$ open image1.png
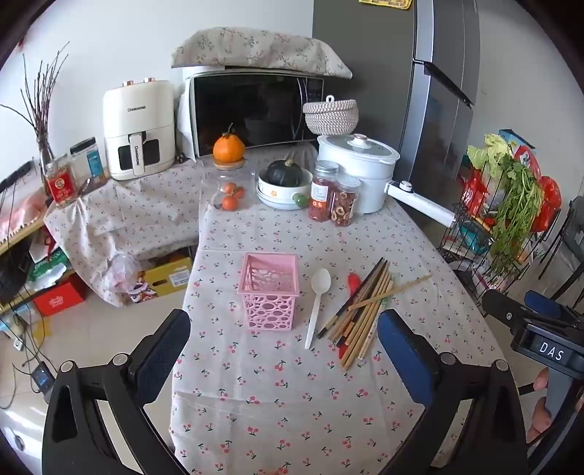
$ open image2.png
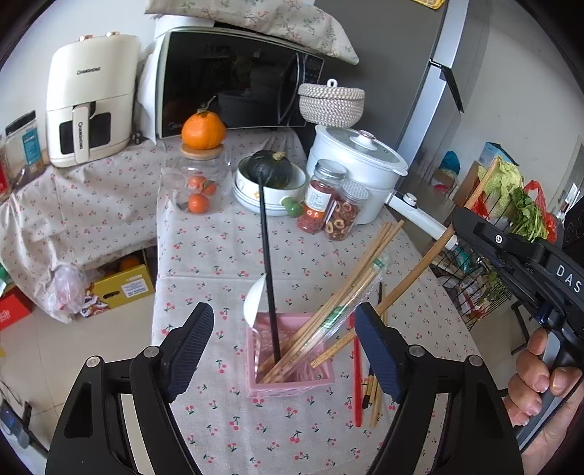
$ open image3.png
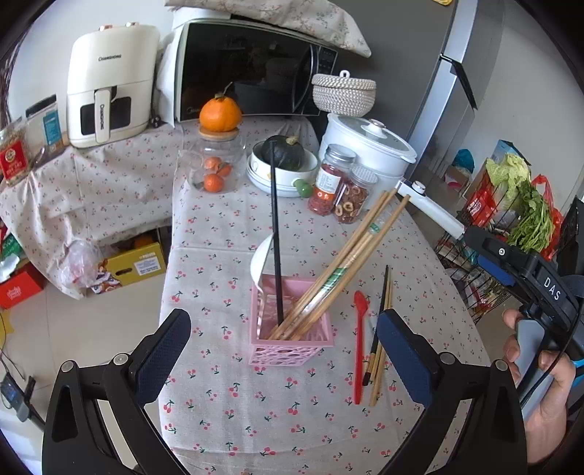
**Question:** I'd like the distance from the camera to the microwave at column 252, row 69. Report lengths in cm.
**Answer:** 41.5 cm

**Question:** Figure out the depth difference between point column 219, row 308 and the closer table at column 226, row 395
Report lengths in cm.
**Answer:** 7.7 cm

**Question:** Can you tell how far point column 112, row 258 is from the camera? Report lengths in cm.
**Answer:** 47.4 cm

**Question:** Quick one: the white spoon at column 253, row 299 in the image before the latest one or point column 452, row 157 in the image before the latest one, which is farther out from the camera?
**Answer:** Point column 452, row 157 in the image before the latest one

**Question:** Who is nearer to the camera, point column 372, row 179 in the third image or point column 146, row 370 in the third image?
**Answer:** Point column 146, row 370 in the third image

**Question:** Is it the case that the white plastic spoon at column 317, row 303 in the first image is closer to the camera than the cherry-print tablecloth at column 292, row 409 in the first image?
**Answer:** No

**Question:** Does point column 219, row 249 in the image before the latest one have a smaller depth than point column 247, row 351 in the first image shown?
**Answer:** No

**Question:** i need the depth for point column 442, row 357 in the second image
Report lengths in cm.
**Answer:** 31.1 cm

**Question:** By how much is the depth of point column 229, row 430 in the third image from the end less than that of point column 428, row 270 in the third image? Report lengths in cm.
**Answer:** 24.0 cm

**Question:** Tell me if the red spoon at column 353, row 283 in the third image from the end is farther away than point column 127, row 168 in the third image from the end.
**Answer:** No

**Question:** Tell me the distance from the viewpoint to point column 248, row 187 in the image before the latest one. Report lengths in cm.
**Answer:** 42.7 cm

